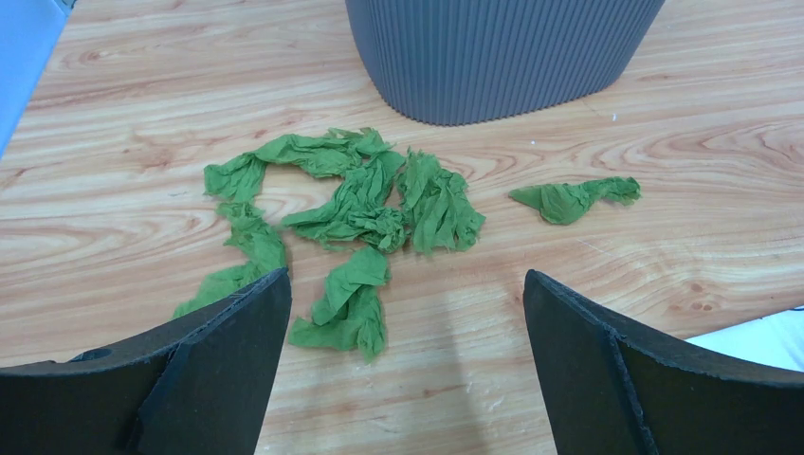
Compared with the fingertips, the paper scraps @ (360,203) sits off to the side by 0.027 metres left.
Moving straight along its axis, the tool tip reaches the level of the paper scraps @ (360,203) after 0.082 metres.
